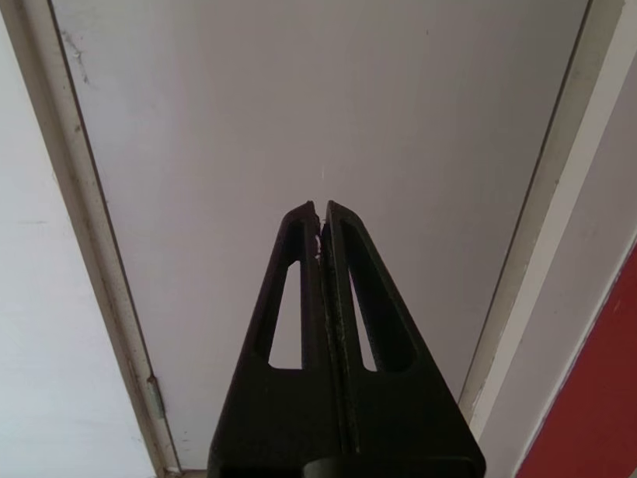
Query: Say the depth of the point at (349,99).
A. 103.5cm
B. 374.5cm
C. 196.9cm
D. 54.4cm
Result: D
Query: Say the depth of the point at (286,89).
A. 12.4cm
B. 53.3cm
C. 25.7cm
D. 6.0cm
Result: B
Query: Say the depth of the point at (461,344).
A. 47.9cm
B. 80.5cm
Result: B
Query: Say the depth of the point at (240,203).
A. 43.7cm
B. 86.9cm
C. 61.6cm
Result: C
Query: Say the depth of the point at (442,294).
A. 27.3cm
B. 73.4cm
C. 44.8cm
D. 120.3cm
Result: B
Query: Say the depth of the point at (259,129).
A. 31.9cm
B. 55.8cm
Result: B
